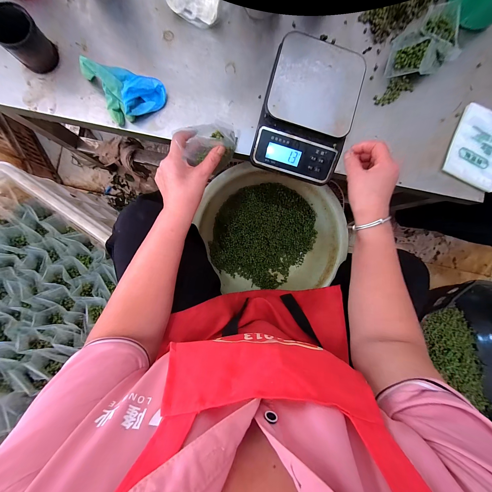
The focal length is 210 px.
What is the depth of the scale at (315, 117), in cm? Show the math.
Edge pixels: (327, 41), (289, 176)
True size ≈ 24.2 cm
Apparent size = √((327 − 289)² + (176 − 41)²) = 140 px
Distance = focal length × true size ÷ apparent size = 210 × 24.2 ÷ 140 = 36.3 cm
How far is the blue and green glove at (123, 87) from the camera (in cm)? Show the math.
Edge pixels: (81, 71), (167, 97)
True size ≈ 14.9 cm
Apparent size = √((167 − 81)² + (97 − 71)²) = 90 px
Distance = focal length × true size ÷ apparent size = 210 × 14.9 ÷ 90 = 34.8 cm
